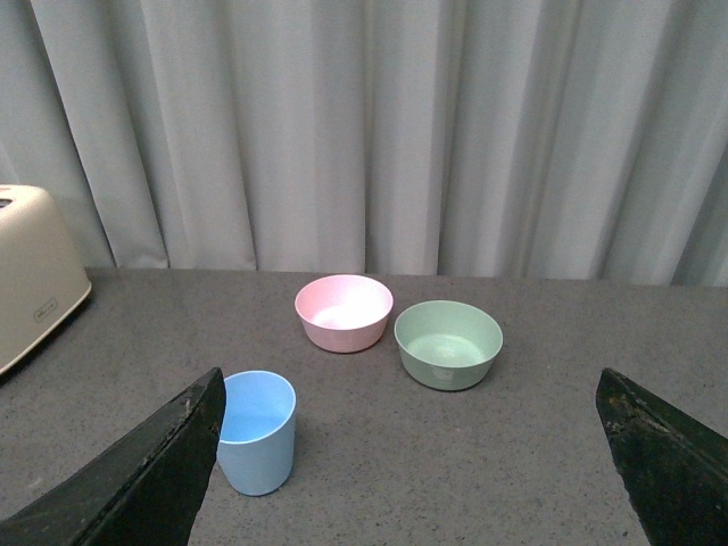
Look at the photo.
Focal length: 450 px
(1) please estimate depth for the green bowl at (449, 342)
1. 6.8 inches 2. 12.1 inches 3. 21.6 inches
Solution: 3.
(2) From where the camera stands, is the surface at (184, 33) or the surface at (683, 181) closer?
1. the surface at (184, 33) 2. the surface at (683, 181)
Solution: 1.
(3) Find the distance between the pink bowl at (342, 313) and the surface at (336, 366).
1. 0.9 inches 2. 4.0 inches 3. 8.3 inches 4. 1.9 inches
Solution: 2.
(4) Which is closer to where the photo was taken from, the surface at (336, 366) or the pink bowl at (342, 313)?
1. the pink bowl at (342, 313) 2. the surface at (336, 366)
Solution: 2.
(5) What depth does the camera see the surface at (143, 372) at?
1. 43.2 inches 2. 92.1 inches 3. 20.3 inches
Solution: 3.
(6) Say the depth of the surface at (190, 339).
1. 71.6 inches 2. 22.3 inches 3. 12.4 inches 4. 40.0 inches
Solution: 2.
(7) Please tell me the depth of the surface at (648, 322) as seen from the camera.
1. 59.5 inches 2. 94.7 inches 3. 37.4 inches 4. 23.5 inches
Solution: 4.
